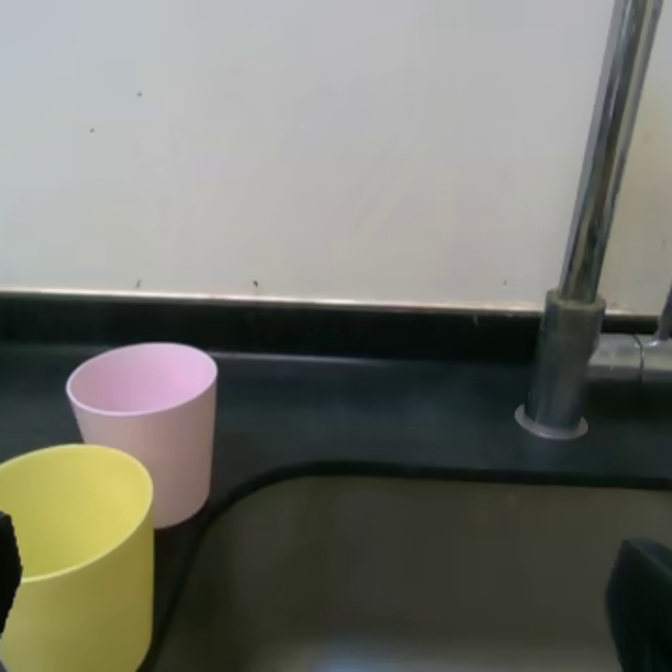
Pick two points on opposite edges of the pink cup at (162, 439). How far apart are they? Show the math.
Actual size: about 10.2 cm
Edges: (129, 345), (189, 516)
Size in the image = sqrt((189 - 129)^2 + (516 - 345)^2) = 181 px
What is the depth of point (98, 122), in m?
0.46
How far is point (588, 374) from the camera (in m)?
0.41
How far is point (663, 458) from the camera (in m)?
0.40
